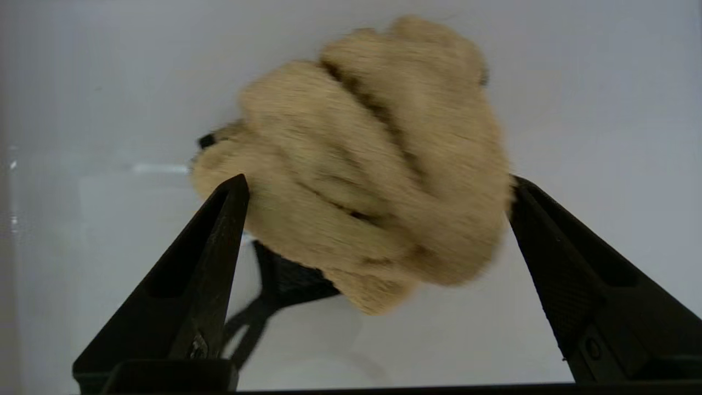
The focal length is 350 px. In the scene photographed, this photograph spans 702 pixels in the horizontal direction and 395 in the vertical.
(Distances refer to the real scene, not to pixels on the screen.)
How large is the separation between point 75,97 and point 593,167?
0.285 meters

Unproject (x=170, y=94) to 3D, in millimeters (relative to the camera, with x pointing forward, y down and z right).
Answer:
(185, -55, -96)

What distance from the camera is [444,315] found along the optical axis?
0.649 feet

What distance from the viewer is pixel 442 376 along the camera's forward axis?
0.652 feet

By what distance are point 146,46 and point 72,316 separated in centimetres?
14.7

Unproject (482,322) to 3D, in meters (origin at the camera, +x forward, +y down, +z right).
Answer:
(0.199, 0.070, 0.074)

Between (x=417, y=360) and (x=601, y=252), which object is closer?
(x=601, y=252)

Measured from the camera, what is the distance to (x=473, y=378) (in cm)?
20.0

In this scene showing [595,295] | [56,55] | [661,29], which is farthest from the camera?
[661,29]

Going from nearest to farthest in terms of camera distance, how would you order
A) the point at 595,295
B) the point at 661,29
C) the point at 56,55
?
the point at 595,295 → the point at 56,55 → the point at 661,29

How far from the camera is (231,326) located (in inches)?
7.47

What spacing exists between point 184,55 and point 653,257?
0.288 meters

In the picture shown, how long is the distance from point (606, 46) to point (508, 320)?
0.166 m

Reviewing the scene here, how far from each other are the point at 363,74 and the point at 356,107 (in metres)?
0.014

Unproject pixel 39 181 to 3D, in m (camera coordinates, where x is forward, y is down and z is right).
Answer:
(0.181, -0.009, -0.162)

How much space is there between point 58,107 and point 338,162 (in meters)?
0.164

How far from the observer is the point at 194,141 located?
0.611 ft

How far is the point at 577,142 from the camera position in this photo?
0.657 ft

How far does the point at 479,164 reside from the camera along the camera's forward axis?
0.365 ft

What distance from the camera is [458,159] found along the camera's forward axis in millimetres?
111

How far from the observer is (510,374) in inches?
7.92

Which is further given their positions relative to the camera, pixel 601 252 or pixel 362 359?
pixel 362 359

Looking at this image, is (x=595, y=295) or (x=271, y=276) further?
(x=271, y=276)
